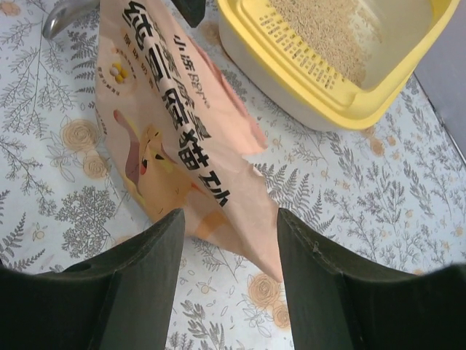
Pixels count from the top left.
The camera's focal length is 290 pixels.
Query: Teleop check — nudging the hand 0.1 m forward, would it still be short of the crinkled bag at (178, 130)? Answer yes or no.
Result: no
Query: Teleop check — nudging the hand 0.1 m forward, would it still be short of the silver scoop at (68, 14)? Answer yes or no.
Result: yes
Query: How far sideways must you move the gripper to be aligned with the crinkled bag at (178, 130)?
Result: From here, 3.6 cm left.
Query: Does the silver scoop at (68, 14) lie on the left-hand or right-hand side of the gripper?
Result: left
